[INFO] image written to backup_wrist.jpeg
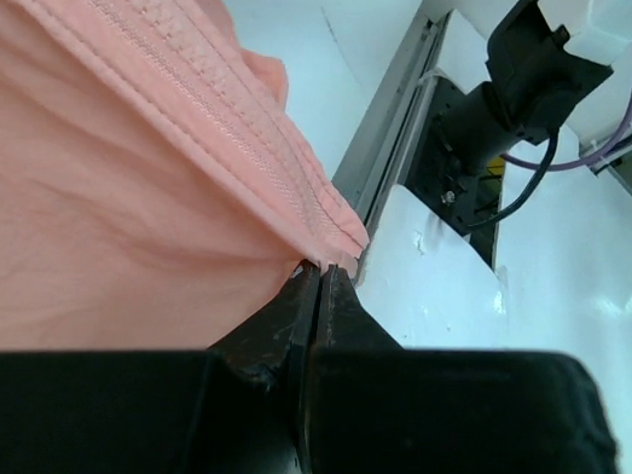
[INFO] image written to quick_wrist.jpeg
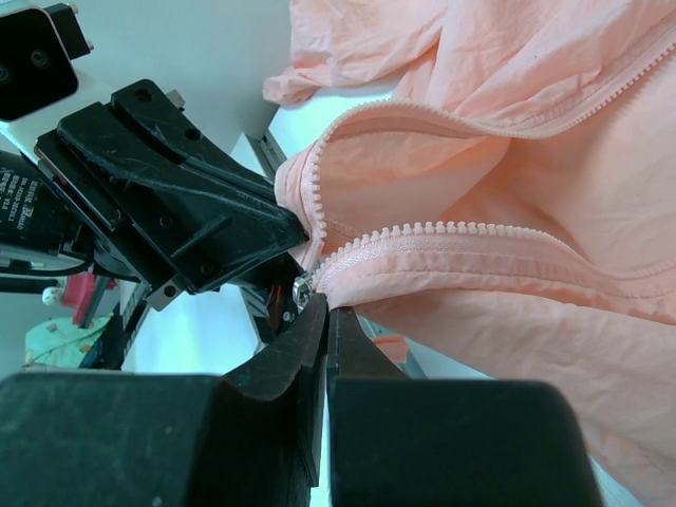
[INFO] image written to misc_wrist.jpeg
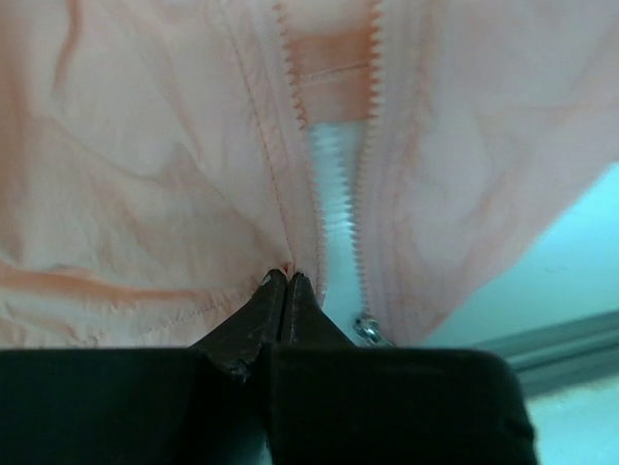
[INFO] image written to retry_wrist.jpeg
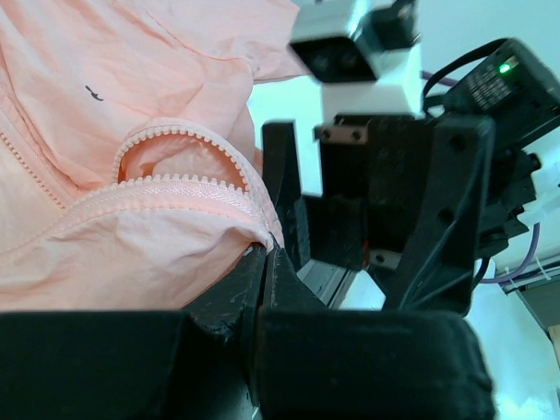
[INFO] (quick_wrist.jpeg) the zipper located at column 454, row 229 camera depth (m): 0.149
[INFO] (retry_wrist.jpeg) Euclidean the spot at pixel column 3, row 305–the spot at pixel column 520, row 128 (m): 0.289
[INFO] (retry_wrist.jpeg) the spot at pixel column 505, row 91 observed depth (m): 0.221
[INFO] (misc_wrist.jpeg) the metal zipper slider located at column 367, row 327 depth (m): 0.174
